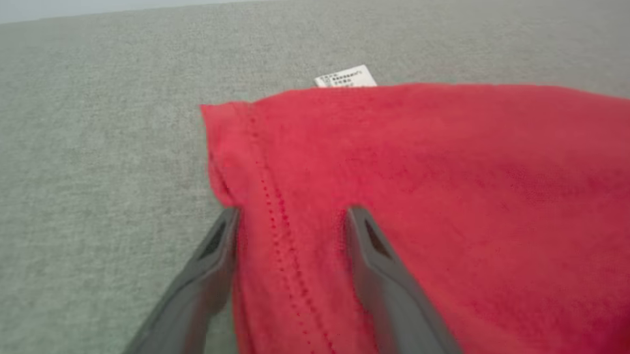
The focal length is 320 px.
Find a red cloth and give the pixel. (458,187)
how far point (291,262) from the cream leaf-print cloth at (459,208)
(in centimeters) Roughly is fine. No cream leaf-print cloth in this image.
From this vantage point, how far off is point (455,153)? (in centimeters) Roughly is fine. 12 cm.
